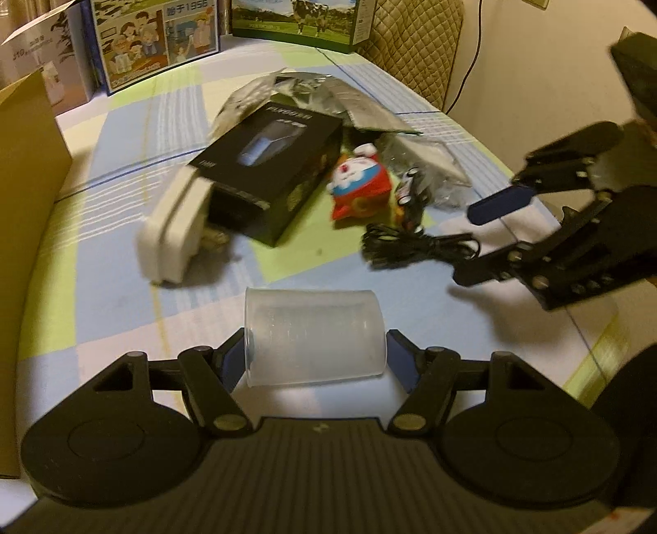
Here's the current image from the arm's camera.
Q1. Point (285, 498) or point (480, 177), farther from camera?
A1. point (480, 177)

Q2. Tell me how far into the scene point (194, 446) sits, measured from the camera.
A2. about 4.9 centimeters

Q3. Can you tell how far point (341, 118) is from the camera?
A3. about 25.4 centimeters

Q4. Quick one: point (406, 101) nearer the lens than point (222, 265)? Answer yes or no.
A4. no

